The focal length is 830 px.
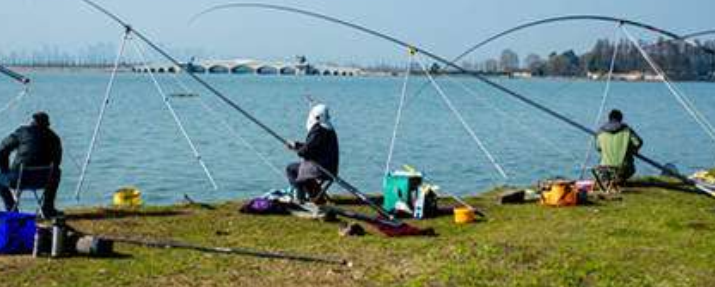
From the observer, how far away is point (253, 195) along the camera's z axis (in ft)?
56.8

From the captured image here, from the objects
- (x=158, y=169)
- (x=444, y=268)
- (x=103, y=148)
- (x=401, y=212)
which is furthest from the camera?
(x=103, y=148)

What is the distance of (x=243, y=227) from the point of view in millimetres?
10253

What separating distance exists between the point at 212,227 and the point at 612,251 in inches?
186

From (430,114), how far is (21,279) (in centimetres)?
4149

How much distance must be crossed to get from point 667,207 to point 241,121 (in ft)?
93.5

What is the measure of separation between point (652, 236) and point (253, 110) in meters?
42.9

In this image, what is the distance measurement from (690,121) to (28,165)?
40209mm

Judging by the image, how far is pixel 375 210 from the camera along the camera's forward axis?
1170 cm

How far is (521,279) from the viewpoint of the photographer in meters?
7.22

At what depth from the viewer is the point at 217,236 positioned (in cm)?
960

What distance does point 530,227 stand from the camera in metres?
10.2

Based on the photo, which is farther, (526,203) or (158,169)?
(158,169)

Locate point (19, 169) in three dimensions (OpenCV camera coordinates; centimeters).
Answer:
(-418, 32, 1028)

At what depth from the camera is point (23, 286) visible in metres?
7.15

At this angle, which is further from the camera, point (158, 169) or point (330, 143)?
point (158, 169)

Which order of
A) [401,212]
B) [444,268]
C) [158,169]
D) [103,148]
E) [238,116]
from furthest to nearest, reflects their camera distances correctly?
[238,116], [103,148], [158,169], [401,212], [444,268]

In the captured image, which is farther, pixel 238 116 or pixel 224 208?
pixel 238 116

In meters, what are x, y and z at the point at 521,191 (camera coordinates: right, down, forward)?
(2.55, 0.74, 12.82)

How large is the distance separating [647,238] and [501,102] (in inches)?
2373

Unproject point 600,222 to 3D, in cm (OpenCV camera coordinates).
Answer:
(306, 99, 1039)

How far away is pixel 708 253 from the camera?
27.3 ft

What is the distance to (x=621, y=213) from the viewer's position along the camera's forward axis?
11113mm
